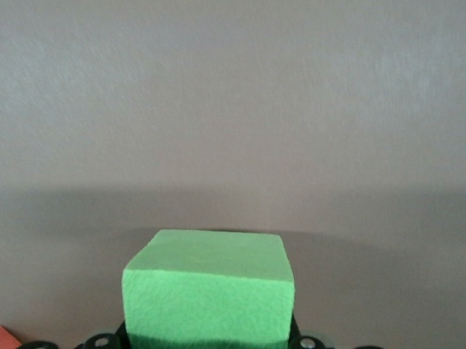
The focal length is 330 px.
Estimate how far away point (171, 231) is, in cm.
16.7
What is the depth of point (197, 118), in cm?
18.4
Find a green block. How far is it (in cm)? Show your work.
Position in the image: (209, 295)
Edge pixels: (125, 313), (291, 313)
Size in pixels = 291 - 125 = 166 px
True size ≈ 6.0 cm
Distance = focal length × true size / size in pixels = 330 × 6.0 / 166 = 11.9 cm
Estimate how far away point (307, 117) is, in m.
0.179
